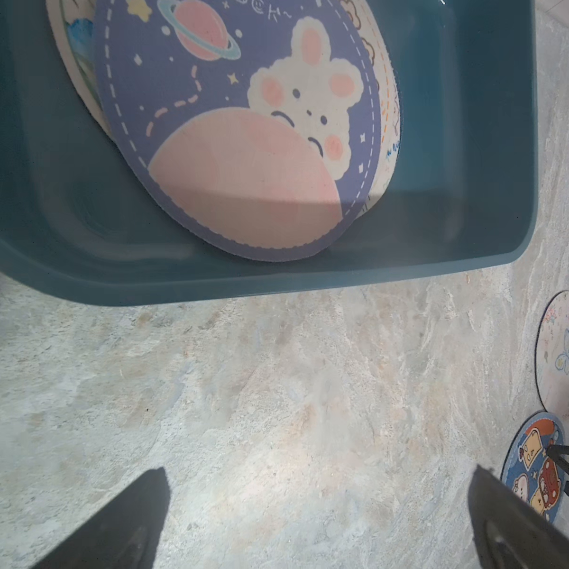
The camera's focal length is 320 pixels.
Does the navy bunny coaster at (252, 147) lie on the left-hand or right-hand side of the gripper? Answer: Looks like left.
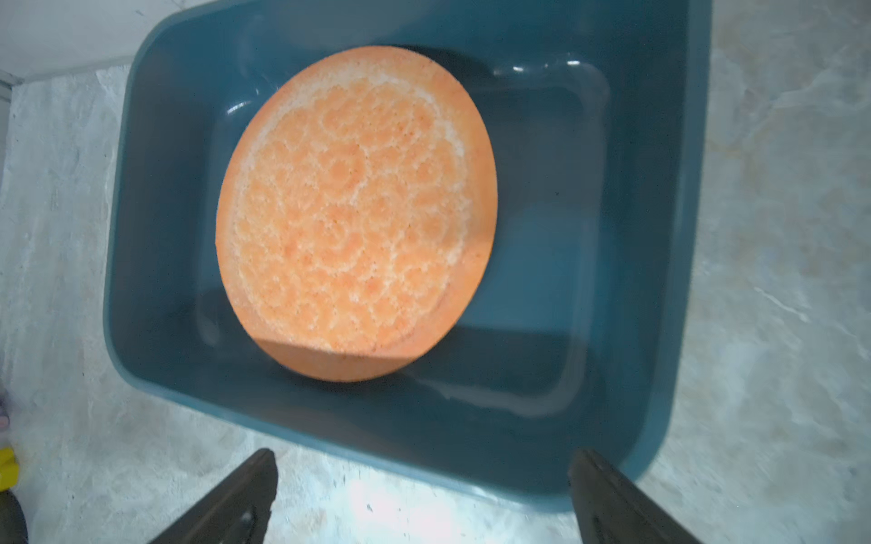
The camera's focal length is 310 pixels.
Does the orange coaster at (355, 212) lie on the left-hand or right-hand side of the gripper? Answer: Looks like left.
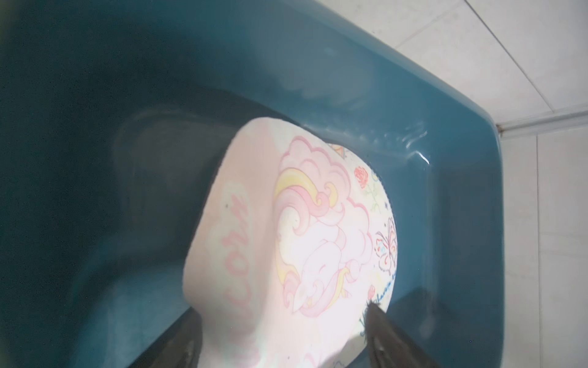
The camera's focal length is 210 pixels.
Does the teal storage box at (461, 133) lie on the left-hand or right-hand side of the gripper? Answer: Looks like right.
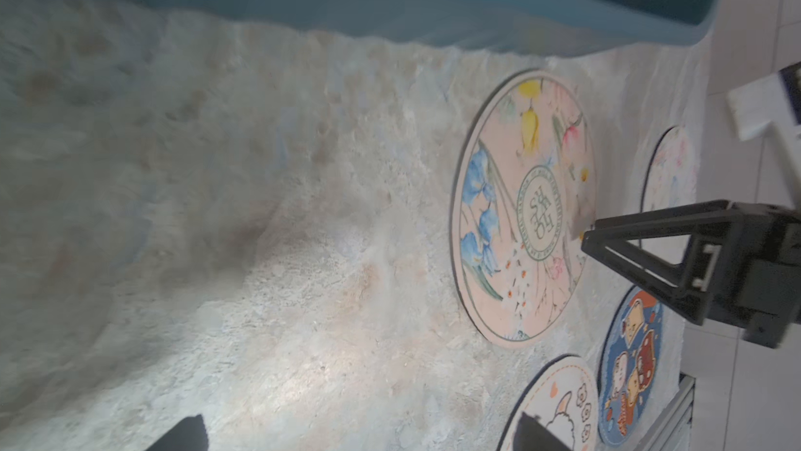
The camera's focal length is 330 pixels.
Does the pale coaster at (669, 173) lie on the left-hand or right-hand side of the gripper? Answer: Looks like right.
